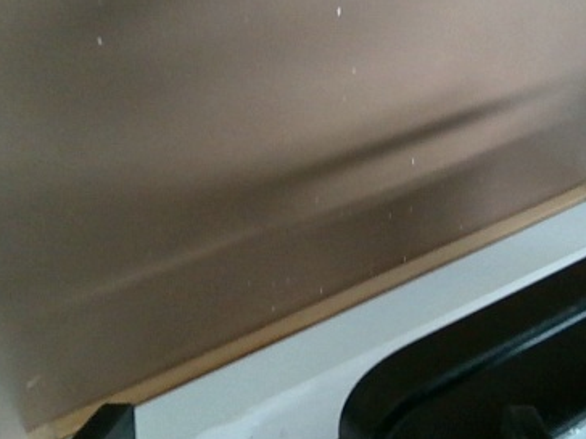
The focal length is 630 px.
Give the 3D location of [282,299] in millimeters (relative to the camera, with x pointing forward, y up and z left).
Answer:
(326, -41, 5)

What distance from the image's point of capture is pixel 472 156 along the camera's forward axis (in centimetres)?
33.5

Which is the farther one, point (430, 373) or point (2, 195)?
point (2, 195)

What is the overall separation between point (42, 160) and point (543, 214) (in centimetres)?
28.1

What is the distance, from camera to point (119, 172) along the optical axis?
253 millimetres

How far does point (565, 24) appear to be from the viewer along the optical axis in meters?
0.319

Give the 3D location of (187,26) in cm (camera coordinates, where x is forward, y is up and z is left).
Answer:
(23.6, 7.3, 3.9)

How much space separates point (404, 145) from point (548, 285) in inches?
5.39

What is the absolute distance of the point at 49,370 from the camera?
0.929 feet

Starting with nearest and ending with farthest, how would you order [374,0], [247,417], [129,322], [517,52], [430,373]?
1. [430,373]
2. [247,417]
3. [374,0]
4. [129,322]
5. [517,52]

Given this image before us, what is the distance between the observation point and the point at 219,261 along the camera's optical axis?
0.296 meters

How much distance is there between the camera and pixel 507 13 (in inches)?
11.75

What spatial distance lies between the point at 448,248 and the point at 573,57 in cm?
13.1

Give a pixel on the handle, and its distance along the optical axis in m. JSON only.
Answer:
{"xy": [565, 324], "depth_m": 0.179}

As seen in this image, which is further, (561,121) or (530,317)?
(561,121)

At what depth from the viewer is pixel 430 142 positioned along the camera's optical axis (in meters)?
0.317

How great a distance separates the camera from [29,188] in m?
0.241

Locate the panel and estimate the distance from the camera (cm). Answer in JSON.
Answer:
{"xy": [219, 436], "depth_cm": 22.0}

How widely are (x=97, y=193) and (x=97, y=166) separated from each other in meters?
0.012
